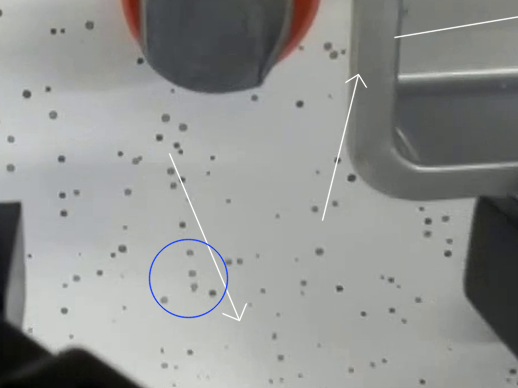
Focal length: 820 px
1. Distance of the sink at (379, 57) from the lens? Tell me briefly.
Somewhere near 29.2 cm.
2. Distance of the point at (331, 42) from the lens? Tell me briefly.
About 29.0 cm from the camera.
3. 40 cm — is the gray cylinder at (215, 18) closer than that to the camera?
Yes.
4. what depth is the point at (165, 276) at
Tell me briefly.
32.7 cm or so.
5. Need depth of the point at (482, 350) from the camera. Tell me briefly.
Close to 35.9 cm.
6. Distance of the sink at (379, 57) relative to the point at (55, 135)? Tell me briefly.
Roughly 11.7 cm in a straight line.
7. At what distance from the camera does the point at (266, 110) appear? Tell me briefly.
Roughly 29.9 cm.
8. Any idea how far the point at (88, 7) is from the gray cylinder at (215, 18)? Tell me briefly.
Roughly 8.1 cm in a straight line.
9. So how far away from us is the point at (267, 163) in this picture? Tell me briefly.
Depth: 30.9 cm.
